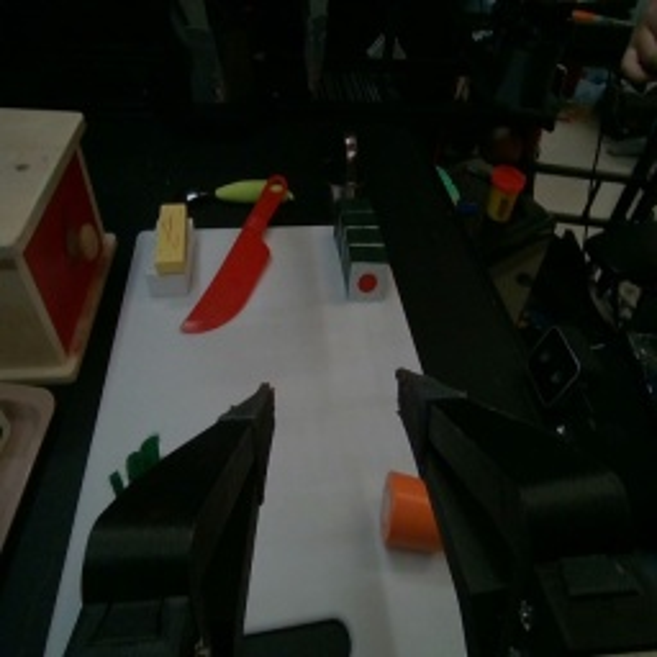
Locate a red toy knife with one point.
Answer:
[237,270]

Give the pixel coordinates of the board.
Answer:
[257, 360]

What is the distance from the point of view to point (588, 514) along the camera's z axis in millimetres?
72

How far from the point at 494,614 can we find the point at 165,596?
7.8 centimetres

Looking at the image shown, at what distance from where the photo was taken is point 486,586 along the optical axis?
101mm

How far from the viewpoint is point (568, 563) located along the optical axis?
0.071 meters

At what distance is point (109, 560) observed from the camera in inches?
2.71

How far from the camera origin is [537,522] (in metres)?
0.071

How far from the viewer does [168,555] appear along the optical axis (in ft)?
0.226

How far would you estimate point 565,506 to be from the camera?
72 millimetres

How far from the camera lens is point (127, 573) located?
68 millimetres

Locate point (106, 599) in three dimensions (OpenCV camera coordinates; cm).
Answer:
(-3.8, 3.4, 6.8)

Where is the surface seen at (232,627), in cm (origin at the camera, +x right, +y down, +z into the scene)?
(-2.4, 5.4, 9.7)
